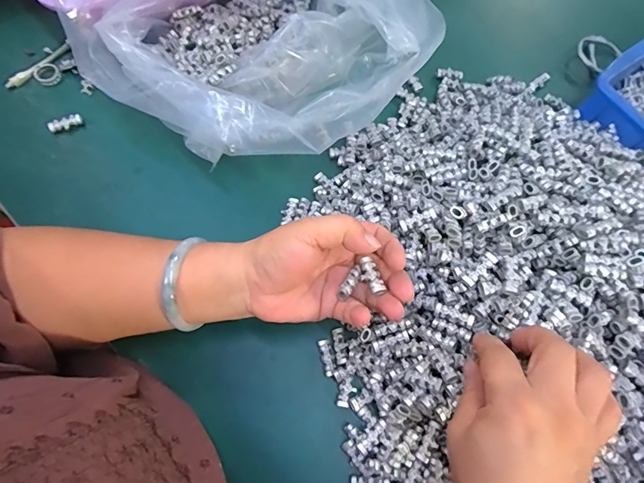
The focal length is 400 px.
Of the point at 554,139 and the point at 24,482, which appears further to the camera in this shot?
the point at 554,139

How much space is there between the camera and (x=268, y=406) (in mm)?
330

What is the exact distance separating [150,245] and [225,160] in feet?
0.44

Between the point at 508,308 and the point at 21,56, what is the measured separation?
1.681 feet

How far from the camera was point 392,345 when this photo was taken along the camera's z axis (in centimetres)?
32.0

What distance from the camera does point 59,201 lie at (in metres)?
0.37

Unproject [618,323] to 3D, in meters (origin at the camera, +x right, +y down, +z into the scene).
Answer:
(0.216, 0.060, 0.290)

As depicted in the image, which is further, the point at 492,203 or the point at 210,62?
the point at 210,62

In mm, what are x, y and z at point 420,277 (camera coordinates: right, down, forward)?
(82, 30, 330)

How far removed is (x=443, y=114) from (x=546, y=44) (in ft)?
0.77

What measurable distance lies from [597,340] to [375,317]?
0.16 metres

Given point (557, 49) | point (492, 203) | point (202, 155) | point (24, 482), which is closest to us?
point (24, 482)

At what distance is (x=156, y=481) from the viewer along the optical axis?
22.6cm

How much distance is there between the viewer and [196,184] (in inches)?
15.57

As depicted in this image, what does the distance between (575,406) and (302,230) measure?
7.20 inches

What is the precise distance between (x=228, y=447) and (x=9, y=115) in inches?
14.61

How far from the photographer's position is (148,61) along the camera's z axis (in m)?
0.34

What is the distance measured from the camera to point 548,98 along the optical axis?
45.1cm

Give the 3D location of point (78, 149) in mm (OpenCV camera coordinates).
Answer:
(-237, -90, 390)

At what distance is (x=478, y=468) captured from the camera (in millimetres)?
212

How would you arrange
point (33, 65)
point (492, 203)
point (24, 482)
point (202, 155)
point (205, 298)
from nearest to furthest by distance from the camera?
point (24, 482) < point (205, 298) < point (492, 203) < point (202, 155) < point (33, 65)

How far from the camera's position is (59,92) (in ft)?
1.33
